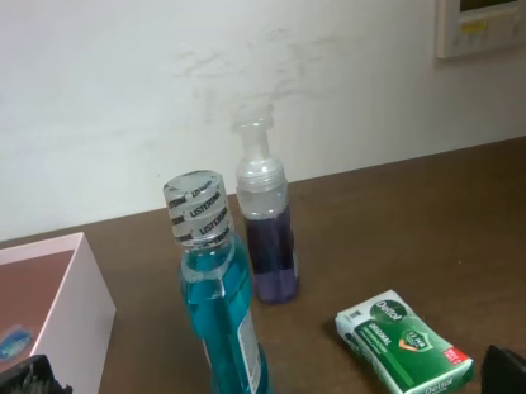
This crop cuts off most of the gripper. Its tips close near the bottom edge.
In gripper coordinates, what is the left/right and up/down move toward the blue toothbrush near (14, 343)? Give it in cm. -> 22.7 centimetres left / 19.2 centimetres down.
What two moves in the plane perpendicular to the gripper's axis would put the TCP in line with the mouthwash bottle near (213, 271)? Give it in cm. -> 2.0 centimetres left / 3.8 centimetres down.
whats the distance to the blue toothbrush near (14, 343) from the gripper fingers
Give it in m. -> Roughly 0.379 metres.
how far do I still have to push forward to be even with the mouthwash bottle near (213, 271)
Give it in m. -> Roughly 0.112 metres.
